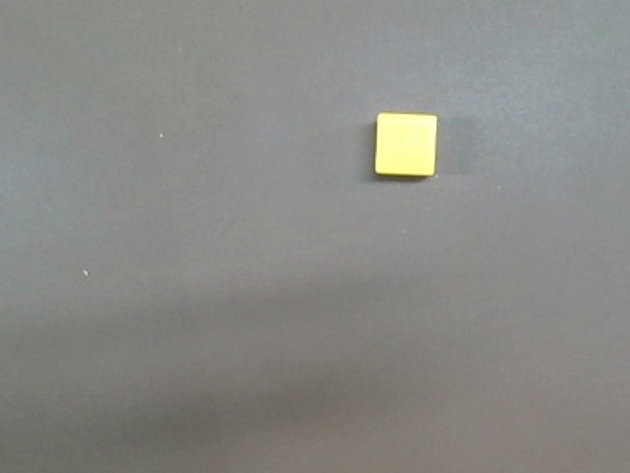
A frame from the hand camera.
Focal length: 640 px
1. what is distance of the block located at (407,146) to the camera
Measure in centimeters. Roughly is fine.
Somewhere near 54 centimeters.
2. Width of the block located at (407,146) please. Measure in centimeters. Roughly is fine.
About 5 centimeters across.
